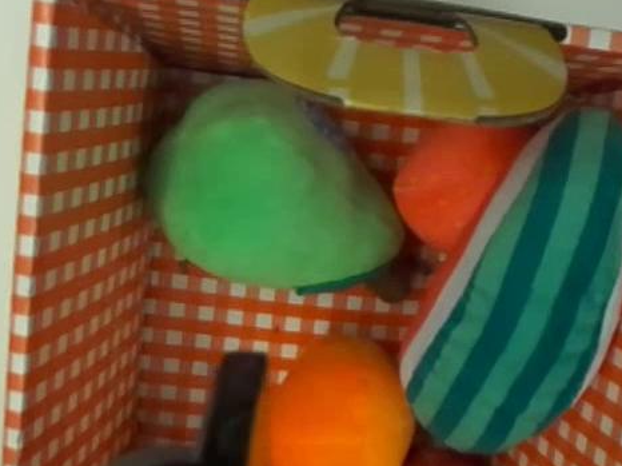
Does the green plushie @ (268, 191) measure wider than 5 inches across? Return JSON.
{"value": false}
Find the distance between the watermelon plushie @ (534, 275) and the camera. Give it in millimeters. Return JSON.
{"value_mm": 267}
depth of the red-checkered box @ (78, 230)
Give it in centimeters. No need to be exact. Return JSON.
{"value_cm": 28}
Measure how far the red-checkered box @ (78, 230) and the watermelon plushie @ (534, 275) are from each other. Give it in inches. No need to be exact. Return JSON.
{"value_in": 5}
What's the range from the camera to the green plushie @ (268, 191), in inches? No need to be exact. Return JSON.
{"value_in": 11}
